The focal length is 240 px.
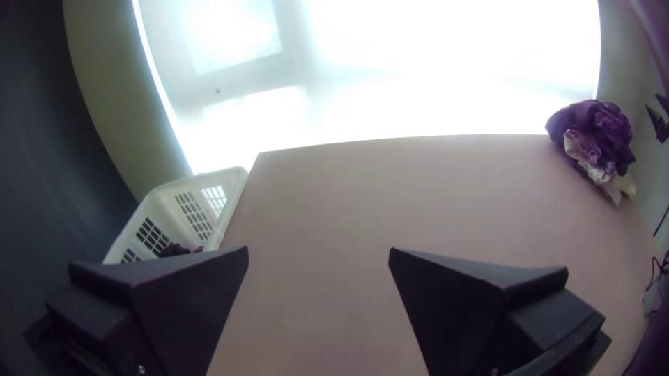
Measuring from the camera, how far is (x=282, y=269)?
1.196ft

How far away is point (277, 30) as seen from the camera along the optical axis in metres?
0.587

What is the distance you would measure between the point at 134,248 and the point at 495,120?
1261mm

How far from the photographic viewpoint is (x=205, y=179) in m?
0.622

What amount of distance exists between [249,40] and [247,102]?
0.213 meters

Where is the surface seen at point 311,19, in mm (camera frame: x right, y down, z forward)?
(-19, -497, 559)

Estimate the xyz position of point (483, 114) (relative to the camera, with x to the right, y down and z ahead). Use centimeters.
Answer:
(57.9, -27.2, 66.0)

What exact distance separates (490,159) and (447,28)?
0.409 m

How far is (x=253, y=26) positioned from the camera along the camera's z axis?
1.897ft

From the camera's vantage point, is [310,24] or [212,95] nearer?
[310,24]

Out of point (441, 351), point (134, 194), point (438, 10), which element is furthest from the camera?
point (134, 194)

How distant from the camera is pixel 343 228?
1.353ft

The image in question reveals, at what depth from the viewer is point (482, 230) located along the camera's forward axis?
1.125 feet

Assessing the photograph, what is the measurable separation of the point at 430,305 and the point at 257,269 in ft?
1.119

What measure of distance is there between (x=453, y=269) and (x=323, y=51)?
2.321 feet

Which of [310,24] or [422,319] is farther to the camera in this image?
[310,24]

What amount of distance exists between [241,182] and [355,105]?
0.424 meters

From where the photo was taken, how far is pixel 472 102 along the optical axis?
643mm

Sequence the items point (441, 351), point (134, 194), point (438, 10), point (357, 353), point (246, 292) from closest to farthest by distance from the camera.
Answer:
1. point (441, 351)
2. point (357, 353)
3. point (246, 292)
4. point (438, 10)
5. point (134, 194)

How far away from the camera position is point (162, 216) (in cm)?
68.1

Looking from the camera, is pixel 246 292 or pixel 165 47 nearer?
pixel 246 292

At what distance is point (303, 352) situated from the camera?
0.255m

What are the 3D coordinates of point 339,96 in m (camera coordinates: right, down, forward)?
(0.068, -0.298, 0.702)
